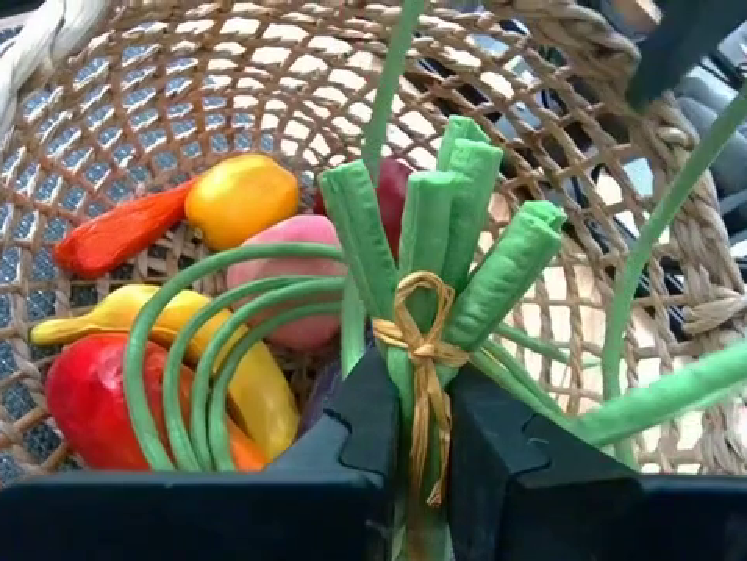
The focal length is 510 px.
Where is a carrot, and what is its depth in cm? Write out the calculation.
Position in the image: (116, 235)
Edges: (60, 266), (185, 201)
Apparent span = sqrt((185 - 60)^2 + (266 - 201)^2) = 141 px
Actual span ≈ 7.5 cm
Depth = focal length * actual span / apparent span = 510 * 7.5 / 141 = 27.1 cm
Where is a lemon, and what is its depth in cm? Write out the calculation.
Position in the image: (244, 199)
Edges: (191, 224), (288, 171)
Apparent span = sqrt((288 - 191)^2 + (224 - 171)^2) = 111 px
Actual span ≈ 6.6 cm
Depth = focal length * actual span / apparent span = 510 * 6.6 / 111 = 30.3 cm
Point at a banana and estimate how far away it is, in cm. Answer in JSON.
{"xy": [249, 389], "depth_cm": 23.5}
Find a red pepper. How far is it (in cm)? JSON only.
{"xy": [100, 402], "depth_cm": 20.5}
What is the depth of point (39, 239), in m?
0.256
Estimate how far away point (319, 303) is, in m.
0.234
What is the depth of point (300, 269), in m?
0.247
